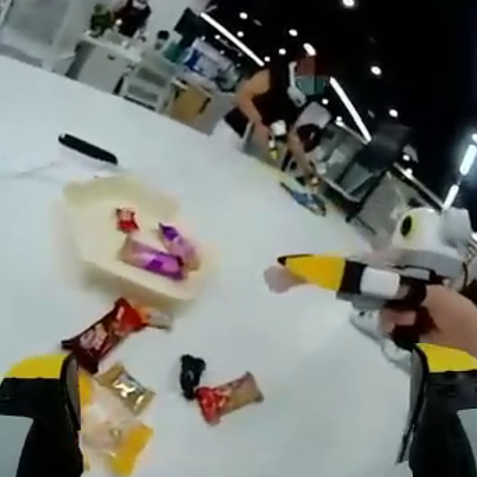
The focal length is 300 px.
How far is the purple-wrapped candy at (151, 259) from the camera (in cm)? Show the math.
True size: about 8.2 cm
Opposite edges: (121, 247), (185, 273)
Size in the image = sqrt((185 - 121)^2 + (273 - 247)^2) = 69 px
Depth = focal length * true size / size in the image = 300 * 8.2 / 69 = 35.7 cm
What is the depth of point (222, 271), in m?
0.448
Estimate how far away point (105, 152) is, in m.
0.484
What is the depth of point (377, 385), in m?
0.424
